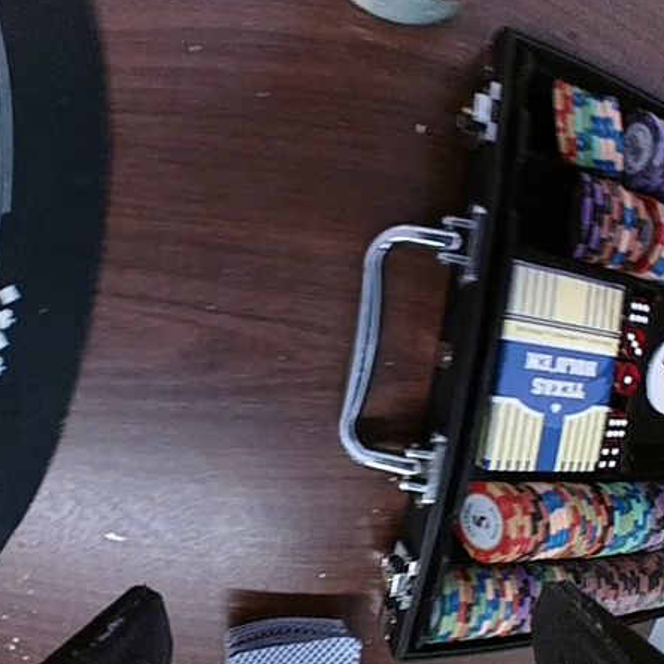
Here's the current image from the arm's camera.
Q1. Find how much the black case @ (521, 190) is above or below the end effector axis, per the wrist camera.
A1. 6.9 cm up.

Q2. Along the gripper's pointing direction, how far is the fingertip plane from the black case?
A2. Roughly 14.6 cm ahead of the tips.

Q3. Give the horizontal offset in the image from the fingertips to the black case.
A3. 7.3 cm to the right to line up with the black case.

